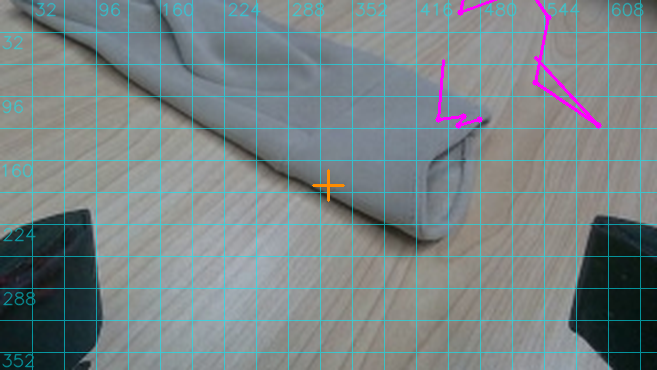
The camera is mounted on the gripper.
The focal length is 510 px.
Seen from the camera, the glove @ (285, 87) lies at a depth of 23.0 centimetres.
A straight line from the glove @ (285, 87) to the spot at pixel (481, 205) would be 10.0 centimetres long.
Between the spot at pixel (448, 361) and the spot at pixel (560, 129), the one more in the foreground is the spot at pixel (448, 361).
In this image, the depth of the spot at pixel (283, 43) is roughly 24.2 centimetres.
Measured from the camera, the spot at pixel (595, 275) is 8.7 centimetres away.
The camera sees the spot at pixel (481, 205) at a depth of 18.8 centimetres.
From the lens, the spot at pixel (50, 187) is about 16.6 centimetres away.
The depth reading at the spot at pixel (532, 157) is 21.4 centimetres.
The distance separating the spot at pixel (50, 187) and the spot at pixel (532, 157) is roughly 18.4 centimetres.
